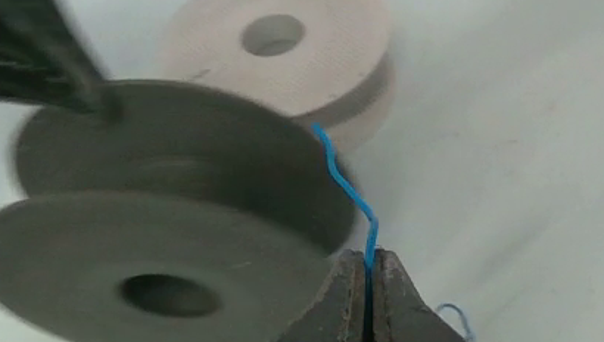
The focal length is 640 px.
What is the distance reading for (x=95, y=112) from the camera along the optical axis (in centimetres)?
31.4

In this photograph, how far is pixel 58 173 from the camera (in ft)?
1.136

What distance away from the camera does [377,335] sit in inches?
3.65

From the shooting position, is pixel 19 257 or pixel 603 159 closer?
pixel 19 257

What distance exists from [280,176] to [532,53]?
0.338 metres

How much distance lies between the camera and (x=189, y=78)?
52.7 cm

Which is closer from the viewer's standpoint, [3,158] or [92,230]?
[92,230]

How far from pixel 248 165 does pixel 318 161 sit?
3.7 cm

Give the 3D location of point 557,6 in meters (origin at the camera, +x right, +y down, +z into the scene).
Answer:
(0.252, -0.162, 0.604)

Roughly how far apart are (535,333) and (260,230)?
22.9cm

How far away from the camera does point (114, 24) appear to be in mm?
705

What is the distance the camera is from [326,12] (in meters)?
0.550

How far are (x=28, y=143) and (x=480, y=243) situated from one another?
0.995ft

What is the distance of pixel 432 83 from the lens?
0.567 m

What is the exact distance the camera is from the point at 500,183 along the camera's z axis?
48.7 cm

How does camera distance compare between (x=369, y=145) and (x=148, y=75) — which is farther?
(x=148, y=75)

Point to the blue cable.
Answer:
(342, 180)

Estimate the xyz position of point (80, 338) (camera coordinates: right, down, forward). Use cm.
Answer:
(-12.9, 9.8, 38.4)
